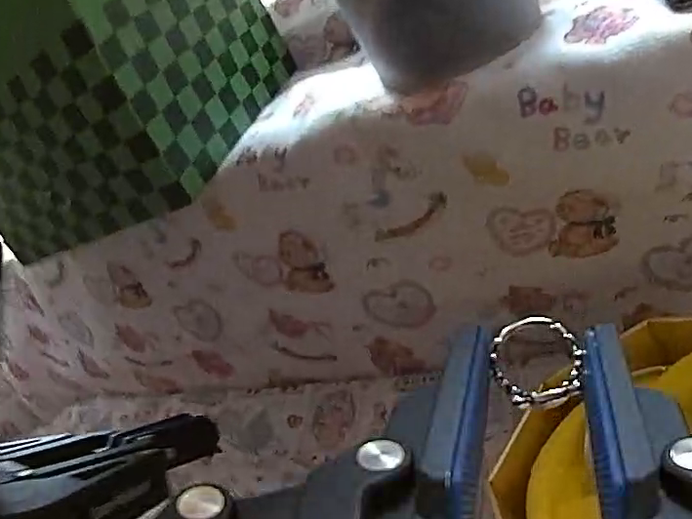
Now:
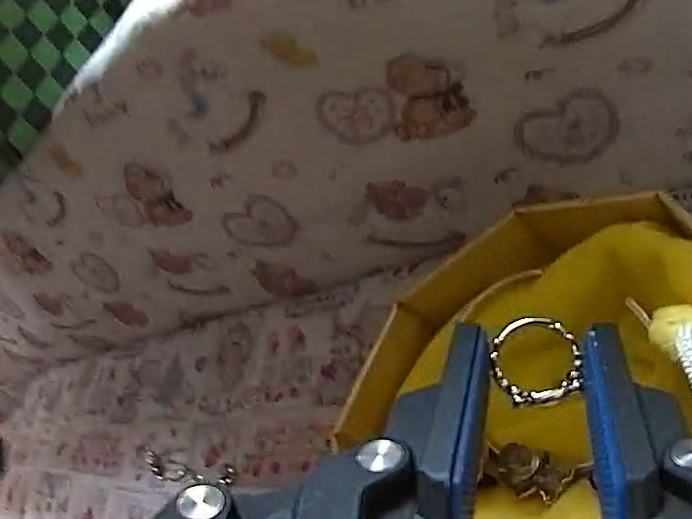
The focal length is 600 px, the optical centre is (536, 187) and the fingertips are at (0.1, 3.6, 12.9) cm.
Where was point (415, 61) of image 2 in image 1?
[585, 196]
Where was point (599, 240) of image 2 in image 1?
out of view
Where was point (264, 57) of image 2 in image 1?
[461, 169]
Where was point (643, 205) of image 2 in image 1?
out of view
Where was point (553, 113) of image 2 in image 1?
[676, 249]
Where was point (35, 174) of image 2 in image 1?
[178, 218]
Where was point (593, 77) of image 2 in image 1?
out of view
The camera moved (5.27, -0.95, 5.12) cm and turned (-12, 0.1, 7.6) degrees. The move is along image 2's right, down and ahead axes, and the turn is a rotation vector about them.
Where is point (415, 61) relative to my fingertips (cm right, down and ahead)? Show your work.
In image 1: (585, 196)
Lens distortion: small
With the camera's turn undone = (585, 196) rotated by (12, -0.1, -7.6) degrees = (577, 63)
Shift in x = 577 - 415 = 162 px
Pixels from centre = 577 - 536 = 41 px
Depth = (focal length * move right - pixels from centre * move ahead) / shift = (600 * 5.27 - 41 * 5.12) / 162 = (3162 - 209.92) / 162 = 2952.08 / 162 = 18.2 cm
Right of the camera ~ -3.8 cm
Down from the camera ~ -3.9 cm
From the fingertips = (right, down, depth) - fingertips = (-3.8, -3.9, 18.2) - (0.1, 3.6, 12.9) = (-3.9, -7.5, 5.3) cm
Would the fingertips close on that exact spot? no
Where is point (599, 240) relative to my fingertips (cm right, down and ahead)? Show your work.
In image 1: out of view, so can't triangulate
Depth by eye ~ 16.2 cm
Right of the camera = (x - centre x) * depth / focal length = (599 - 536) * 16.2 / 600 = 1.7 cm
Down from the camera = (y - centre y) * depth / focal length = (240 - 187) * 16.2 / 600 = 1.4 cm
From the fingertips = (right, down, depth) - fingertips = (1.7, 1.4, 16.2) - (0.1, 3.6, 12.9) = (1.6, -2.2, 3.3) cm
Would the fingertips close on that exact spot? no
